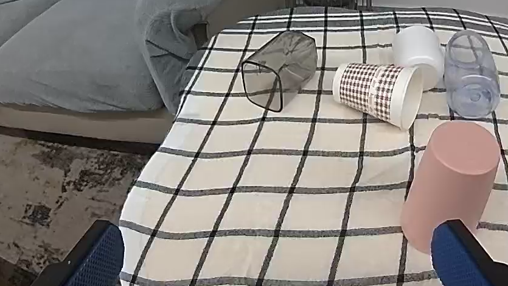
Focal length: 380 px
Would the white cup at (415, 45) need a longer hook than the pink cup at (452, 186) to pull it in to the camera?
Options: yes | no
yes
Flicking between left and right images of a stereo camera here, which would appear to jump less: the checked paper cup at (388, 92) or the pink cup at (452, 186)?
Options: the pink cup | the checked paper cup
the checked paper cup
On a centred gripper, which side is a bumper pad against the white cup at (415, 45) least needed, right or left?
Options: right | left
left
